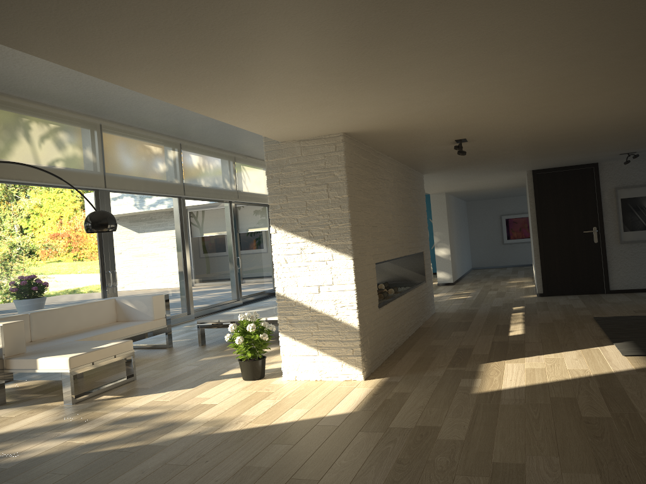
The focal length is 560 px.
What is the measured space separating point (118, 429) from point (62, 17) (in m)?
2.67

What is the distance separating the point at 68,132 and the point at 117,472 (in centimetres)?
533

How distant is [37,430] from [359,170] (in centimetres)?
309

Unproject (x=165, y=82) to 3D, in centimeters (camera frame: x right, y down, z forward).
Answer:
(-78, -75, 277)

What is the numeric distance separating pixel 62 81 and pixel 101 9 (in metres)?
4.61

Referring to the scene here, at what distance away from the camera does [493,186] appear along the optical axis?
11.1m

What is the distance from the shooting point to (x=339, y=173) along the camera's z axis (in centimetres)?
441

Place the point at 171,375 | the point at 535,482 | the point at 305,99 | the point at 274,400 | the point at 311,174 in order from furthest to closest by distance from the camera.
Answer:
the point at 171,375 → the point at 311,174 → the point at 274,400 → the point at 305,99 → the point at 535,482

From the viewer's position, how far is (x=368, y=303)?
4672mm

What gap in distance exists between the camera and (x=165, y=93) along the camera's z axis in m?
2.95

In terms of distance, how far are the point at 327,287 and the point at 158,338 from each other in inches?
159

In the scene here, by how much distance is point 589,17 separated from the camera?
92.9 inches

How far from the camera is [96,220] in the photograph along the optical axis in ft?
16.2

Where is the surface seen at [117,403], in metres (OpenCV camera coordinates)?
(-1.58, 1.30, 4.30)

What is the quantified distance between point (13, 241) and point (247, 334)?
10.9 feet

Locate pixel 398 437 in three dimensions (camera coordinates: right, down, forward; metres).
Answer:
(0.41, 1.11, 3.07)

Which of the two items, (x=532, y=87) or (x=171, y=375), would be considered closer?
(x=532, y=87)

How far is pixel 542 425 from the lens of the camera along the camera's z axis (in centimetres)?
306

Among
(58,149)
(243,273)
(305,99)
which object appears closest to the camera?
(305,99)

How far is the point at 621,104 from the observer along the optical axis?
421cm

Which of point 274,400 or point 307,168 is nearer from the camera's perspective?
point 274,400

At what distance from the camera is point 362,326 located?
443 centimetres
